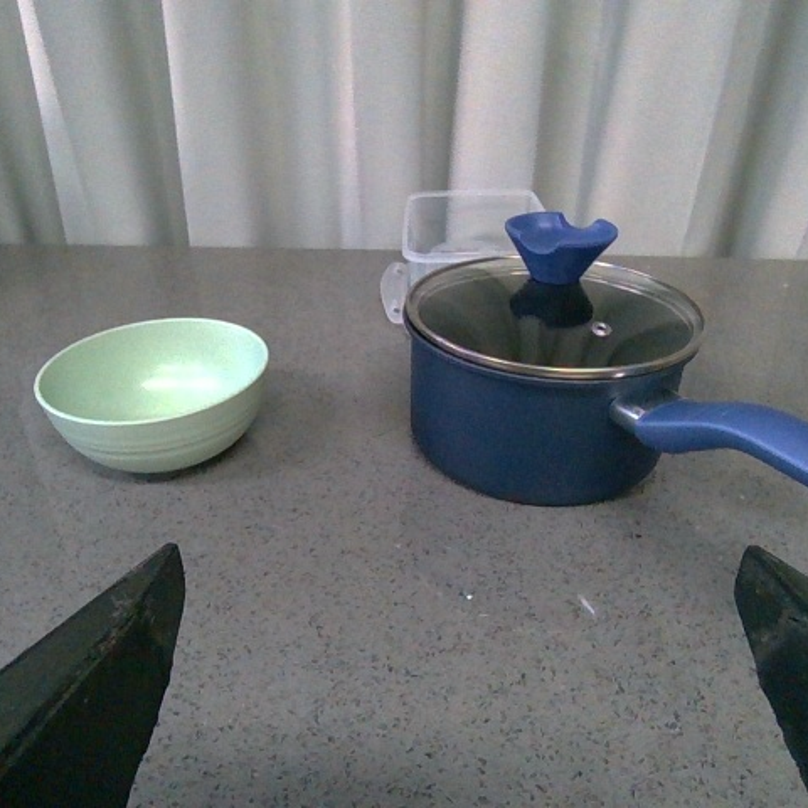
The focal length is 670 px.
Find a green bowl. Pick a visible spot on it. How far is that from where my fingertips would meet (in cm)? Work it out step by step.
Where the fingertips would meet: pixel (445, 562), depth ≈ 10.0 cm
Green bowl: pixel (150, 396), depth ≈ 45.1 cm
Forward = object depth − fingertip depth = 45.1 − 10.0 = 35.1 cm
Right of the fingertips ≈ -17.1 cm
Down from the fingertips ≈ -3.3 cm
Total distance = √(forward² + right² + down²) = √(35.1² + (-17.1)² + (-3.3)²) = 39.2 cm
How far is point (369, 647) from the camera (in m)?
0.291
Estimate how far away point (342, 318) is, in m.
0.597
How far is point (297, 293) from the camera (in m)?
0.650
